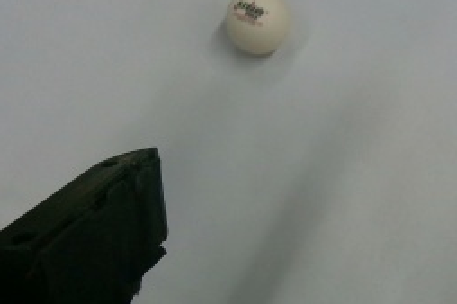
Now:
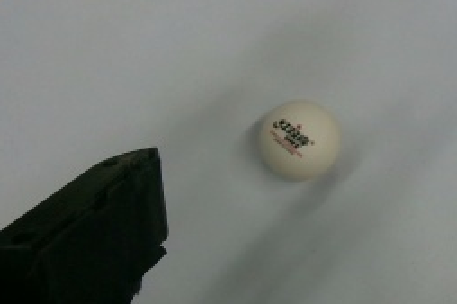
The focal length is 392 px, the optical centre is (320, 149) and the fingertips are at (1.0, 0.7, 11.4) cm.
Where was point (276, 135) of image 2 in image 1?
[238, 15]
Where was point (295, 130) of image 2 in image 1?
[252, 5]
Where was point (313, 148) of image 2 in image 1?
[268, 18]
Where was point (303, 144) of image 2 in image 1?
[260, 15]
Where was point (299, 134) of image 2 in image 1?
[255, 7]
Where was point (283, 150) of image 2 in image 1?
[246, 24]
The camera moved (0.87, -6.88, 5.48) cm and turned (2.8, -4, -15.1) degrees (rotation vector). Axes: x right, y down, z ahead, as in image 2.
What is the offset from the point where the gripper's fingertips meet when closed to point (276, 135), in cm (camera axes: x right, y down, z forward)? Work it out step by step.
Same point in image 1: (238, 15)
Lens distortion: small
With the camera's turn undone = (238, 15) rotated by (-2.8, 4, 15.1) degrees = (301, 24)
Shift in y = 24 - 135 = -111 px
Pixels from centre = 24 - 149 = -125 px
Depth = (focal length * move down - pixels from centre * move ahead) / shift = (392 * (-6.88) - (-125) * 5.48) / (-111) = (-2696.96 - (-685)) / (-111) = -2011.96 / (-111) = 18.1 cm
Right of the camera = (x - centre x) * depth / focal length = (276 - 320) * 18.1 / 392 = -2.0 cm
Down from the camera = (y - centre y) * depth / focal length = (135 - 149) * 18.1 / 392 = -0.6 cm
Offset = (right, down, depth) - fingertips = (-2.0, -0.6, 18.1) - (1.0, 0.7, 11.4) = (-3.0, -1.3, 6.7) cm
Between the fingers? no
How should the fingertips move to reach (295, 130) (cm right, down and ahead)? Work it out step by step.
Same point in image 1: (252, 5)
Lens distortion: small
With the camera's turn undone = (252, 5) rotated by (-2.8, 4, 15.1) degrees = (317, 18)
Shift in y = 18 - 130 = -112 px
Pixels from centre = 18 - 149 = -131 px
Depth = (focal length * move down - pixels from centre * move ahead) / shift = (392 * (-6.88) - (-131) * 5.48) / (-112) = (-2696.96 - (-717.88)) / (-112) = -1979.08 / (-112) = 17.7 cm
Right of the camera = (x - centre x) * depth / focal length = (295 - 320) * 17.7 / 392 = -1.1 cm
Down from the camera = (y - centre y) * depth / focal length = (130 - 149) * 17.7 / 392 = -0.9 cm
Offset = (right, down, depth) - fingertips = (-1.1, -0.9, 17.7) - (1.0, 0.7, 11.4) = (-2.1, -1.6, 6.3) cm
Between the fingers? no
